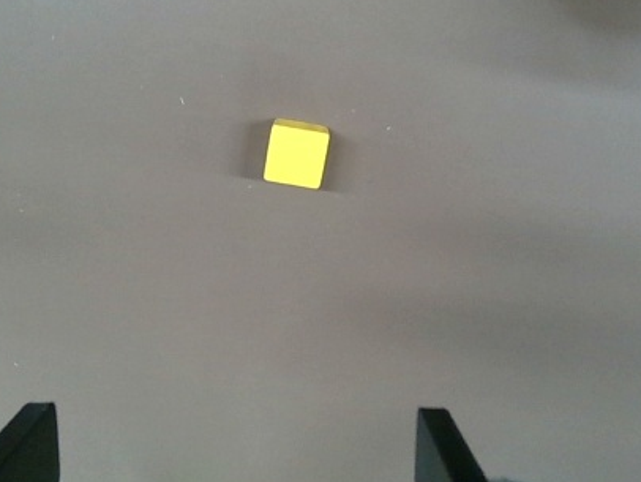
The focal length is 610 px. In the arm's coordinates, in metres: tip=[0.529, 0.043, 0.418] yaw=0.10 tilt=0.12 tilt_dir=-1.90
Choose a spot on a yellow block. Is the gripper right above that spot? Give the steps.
Yellow block: at (299, 143)
Spot straight below the gripper: (287, 172)
Error right in the image ≈ 0.010 m
Error up in the image ≈ 0.026 m
Image right, in the arm's axes = (cos(yaw), sin(yaw)) = (cos(0.10), sin(0.10)) = (0.995, 0.100)
Image up, in the arm's axes = (-sin(yaw), cos(yaw)) = (-0.100, 0.995)
Move = error right · image right + error up · image up = 0.010 · (0.995, 0.100) + 0.026 · (-0.100, 0.995) = (0.007, 0.027) m
New position = tip + move = (0.529, 0.043) + (0.007, 0.027) = (0.536, 0.070) m
Length of the move = √(0.007² + 0.027²) = 0.028 m
Lined up (within 0.02 m)? 0.028 ≥ 0.02, so no
